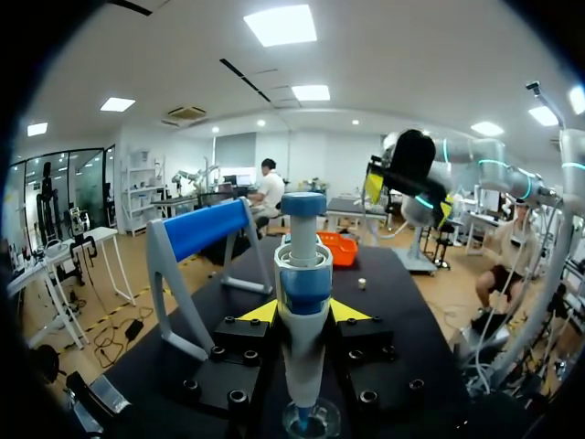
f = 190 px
Distance from camera to the spot at pixel <400, 148>: does it exceed 0.4 m?
a: Yes
b: No
b

Estimate the real-world distance between the pipette at <301, 294> and the spot at pixel <254, 136>.
a: 2.41 m
b: 6.28 m
c: 3.89 m
d: 1.49 m
b

Let me check the distance from the spot at pixel <400, 148> to the spot at pixel <418, 90>.
a: 1.79 m
b: 3.12 m
b

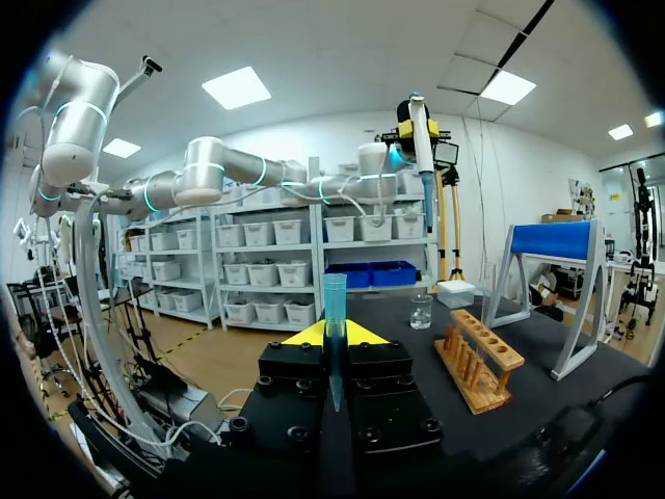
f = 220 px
Distance from camera to the spot at pixel <195, 182>: does it exceed 0.7 m?
a: Yes
b: No
b

Estimate the real-world distance between the spot at pixel <209, 304> and the rack at <480, 364>.
a: 1.60 m
b: 2.86 m
b

Let me check the distance from the spot at pixel <486, 386> to the spot at pixel <394, 212>.
a: 1.83 m
b: 5.54 m
c: 3.19 m
d: 9.62 m
a

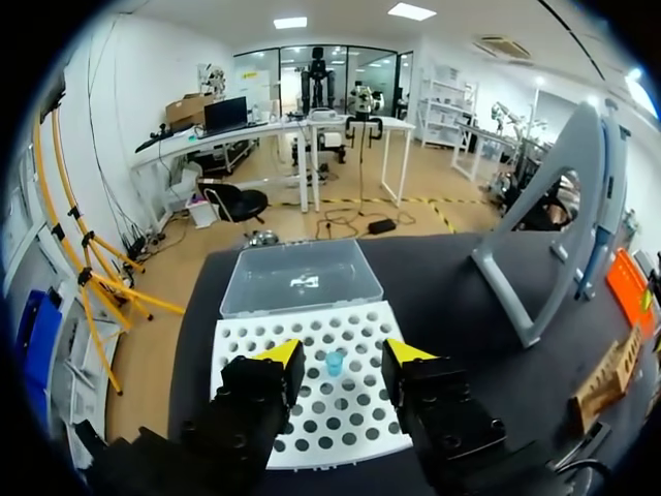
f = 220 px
Distance from camera to the spot at pixel <227, 168>: does it exceed 1 m?
a: No
b: Yes
b

Estimate the real-world distance between the tip box at <341, 413> and the spot at pixel <227, 168>.
a: 2.96 m
b: 5.89 m
c: 11.73 m
a

Let me check the distance from the spot at pixel <308, 98> to the spot at pixel <484, 146>.
a: 3.84 m
b: 5.88 m
a

